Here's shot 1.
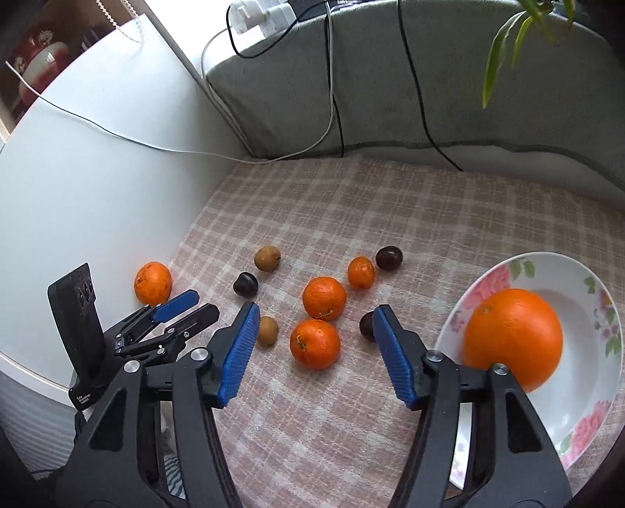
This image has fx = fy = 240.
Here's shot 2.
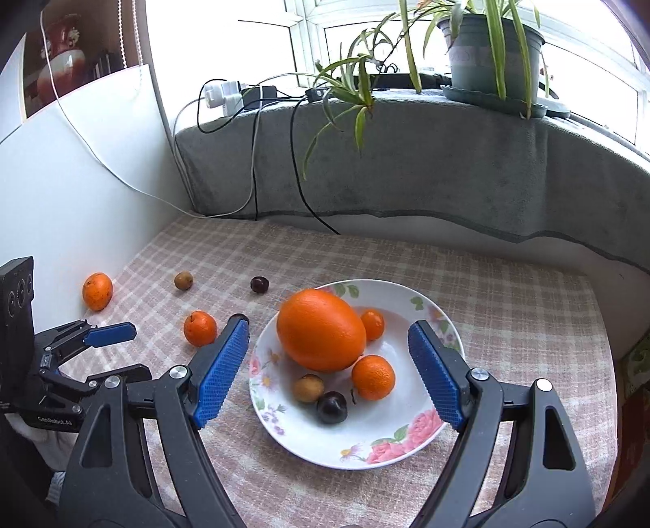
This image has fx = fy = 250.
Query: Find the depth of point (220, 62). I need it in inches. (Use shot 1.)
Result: Approximately 11.1 inches
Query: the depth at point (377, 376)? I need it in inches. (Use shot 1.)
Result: Approximately 6.5 inches
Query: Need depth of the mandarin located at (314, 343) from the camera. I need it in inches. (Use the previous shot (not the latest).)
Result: Approximately 6.6 inches
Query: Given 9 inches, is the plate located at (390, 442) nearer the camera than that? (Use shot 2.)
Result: Yes
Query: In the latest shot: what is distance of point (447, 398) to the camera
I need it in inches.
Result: Approximately 2.6 inches
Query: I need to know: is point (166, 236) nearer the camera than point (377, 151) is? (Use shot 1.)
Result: No
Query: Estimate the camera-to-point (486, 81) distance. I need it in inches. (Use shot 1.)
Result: Approximately 3.1 inches
